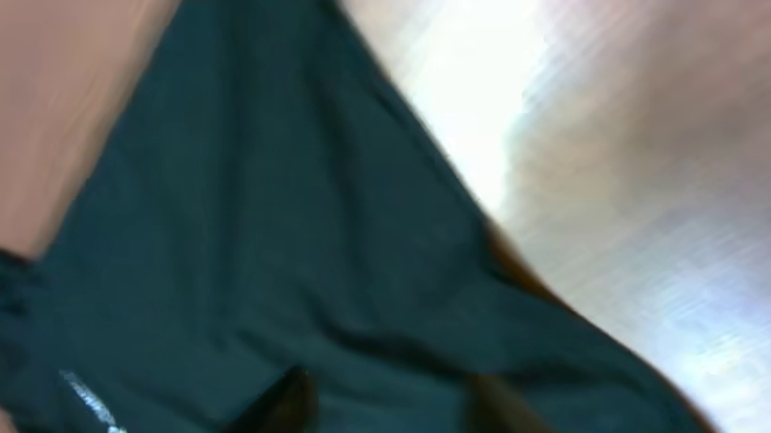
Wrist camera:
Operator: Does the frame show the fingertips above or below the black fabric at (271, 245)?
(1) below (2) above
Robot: 1
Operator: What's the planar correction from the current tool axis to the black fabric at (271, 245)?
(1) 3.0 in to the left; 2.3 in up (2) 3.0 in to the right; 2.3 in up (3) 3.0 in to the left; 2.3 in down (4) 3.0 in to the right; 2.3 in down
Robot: 3
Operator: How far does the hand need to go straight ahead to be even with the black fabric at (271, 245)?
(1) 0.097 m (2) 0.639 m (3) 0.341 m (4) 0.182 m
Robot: 4
